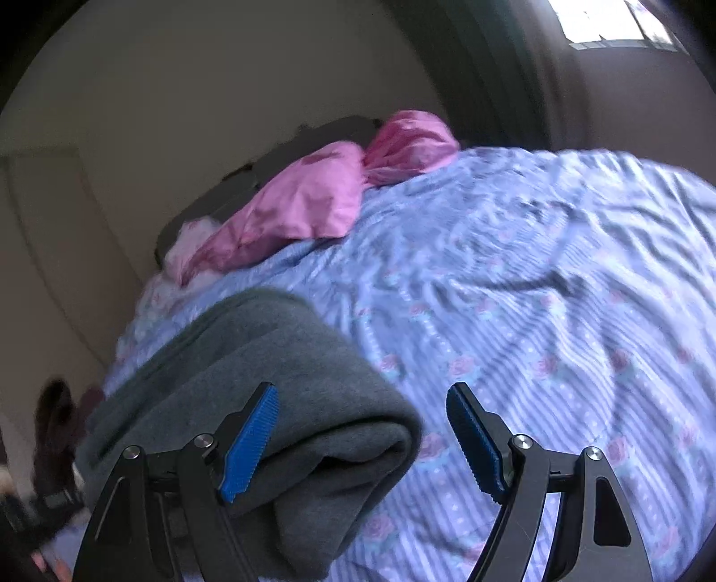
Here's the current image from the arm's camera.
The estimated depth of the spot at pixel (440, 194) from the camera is 19 inches.
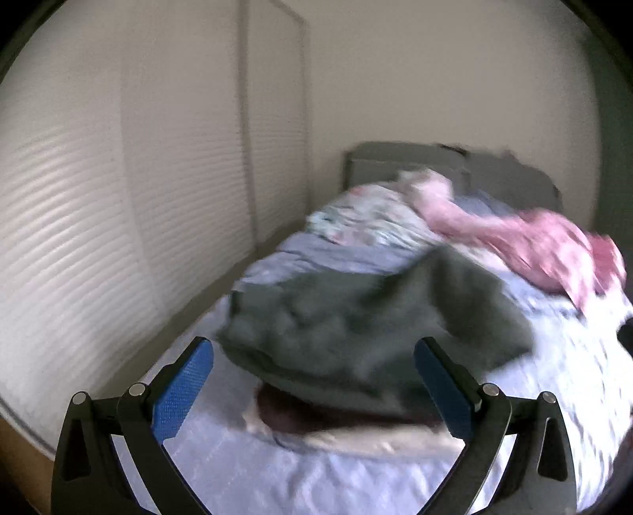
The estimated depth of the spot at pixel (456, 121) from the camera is 57 inches.
